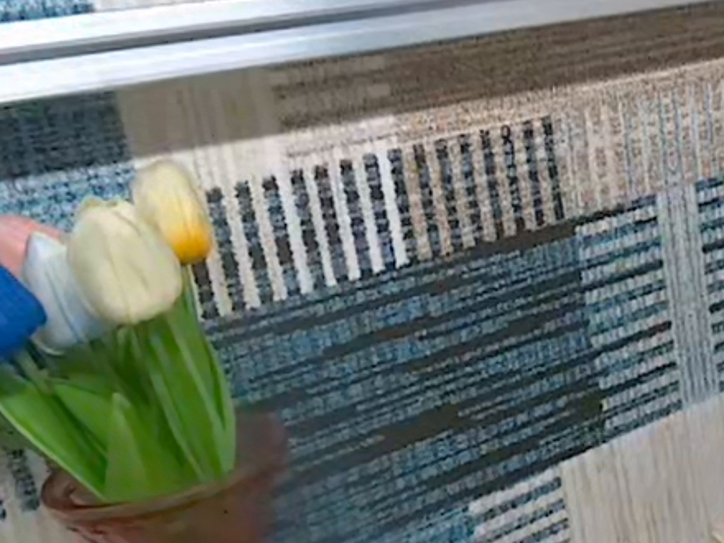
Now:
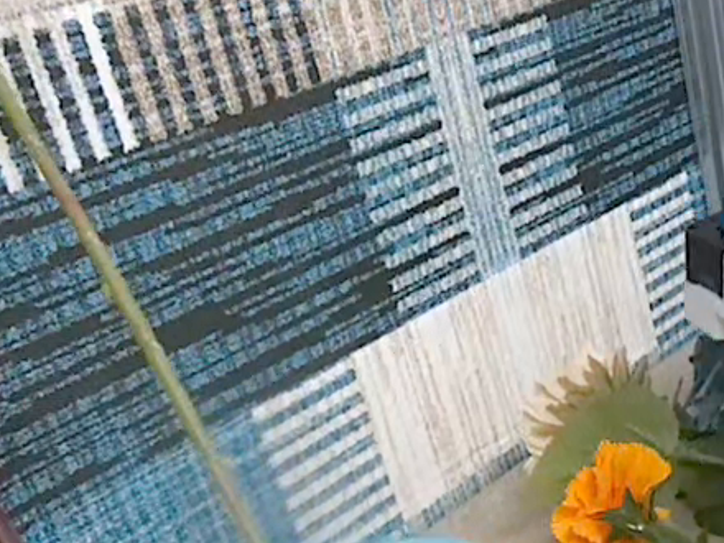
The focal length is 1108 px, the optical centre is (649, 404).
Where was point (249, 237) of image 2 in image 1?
[486, 350]
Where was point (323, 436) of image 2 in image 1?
[526, 536]
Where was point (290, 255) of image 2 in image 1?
[518, 369]
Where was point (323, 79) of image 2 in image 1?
[566, 217]
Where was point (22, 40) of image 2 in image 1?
[330, 168]
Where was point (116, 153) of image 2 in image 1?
[389, 267]
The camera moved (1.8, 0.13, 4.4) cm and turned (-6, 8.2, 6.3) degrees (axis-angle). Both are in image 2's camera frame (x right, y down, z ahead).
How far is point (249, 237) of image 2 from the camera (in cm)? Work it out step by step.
Match in image 1: (486, 350)
Lens distortion: small, but non-square pixels can throw off triangulation
Depth ≈ 61.0 cm
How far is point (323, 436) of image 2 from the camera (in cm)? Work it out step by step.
Match in image 1: (526, 536)
Lens distortion: small, but non-square pixels can throw off triangulation
Depth ≈ 66.0 cm
